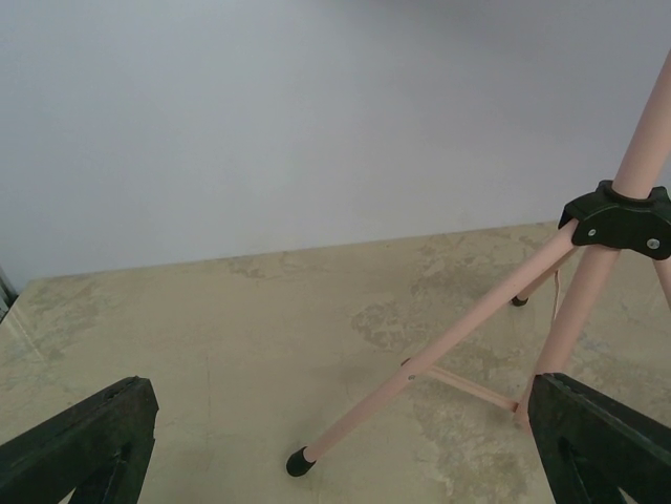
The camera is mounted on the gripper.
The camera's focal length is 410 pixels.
Question: left or right: which way must the joint seen at [615, 221] be moved to line up with the gripper?
Answer: left

Question: quick one: does the pink leg seen at [598, 263] have to move left or right to line up with the gripper?
Answer: left

Question: Along the gripper's pointing axis, does a displacement of 4 inches leave the fingertips short of the plane level with the joint seen at [615, 221]? Write 1 for yes and 0 for no.
Answer: 1

